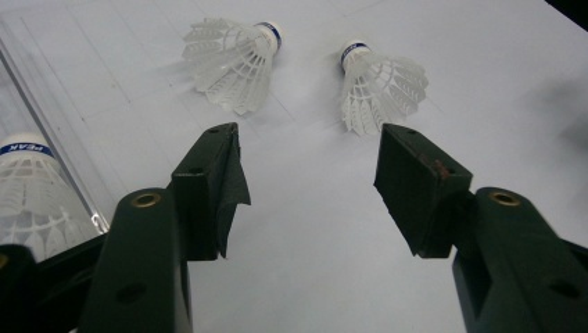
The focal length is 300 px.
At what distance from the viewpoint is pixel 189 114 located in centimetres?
21.0

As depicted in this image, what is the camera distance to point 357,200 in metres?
0.21

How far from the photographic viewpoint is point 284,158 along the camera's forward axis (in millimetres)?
209

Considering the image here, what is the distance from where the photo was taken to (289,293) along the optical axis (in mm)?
171

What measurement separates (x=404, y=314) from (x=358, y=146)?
0.12 m

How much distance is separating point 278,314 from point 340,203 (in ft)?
0.26

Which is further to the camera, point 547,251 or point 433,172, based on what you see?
point 433,172

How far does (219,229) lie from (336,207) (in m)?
0.12

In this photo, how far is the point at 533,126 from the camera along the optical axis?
0.905ft

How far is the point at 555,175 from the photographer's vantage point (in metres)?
0.25

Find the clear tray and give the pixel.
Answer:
(53,131)

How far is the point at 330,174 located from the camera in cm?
21.1

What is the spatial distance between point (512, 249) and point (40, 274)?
0.10m

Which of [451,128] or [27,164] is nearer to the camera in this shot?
[27,164]

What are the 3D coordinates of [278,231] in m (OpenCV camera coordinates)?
(-0.010, 0.039, 0.186)

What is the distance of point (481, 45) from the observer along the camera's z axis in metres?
0.32

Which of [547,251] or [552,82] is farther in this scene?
[552,82]

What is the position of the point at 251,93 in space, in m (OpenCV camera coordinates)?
(-0.032, -0.055, 0.227)
